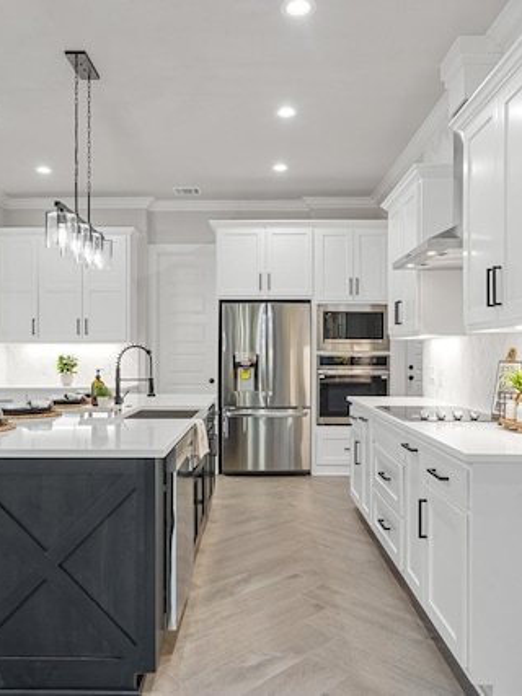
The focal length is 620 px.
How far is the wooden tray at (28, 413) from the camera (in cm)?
315.3
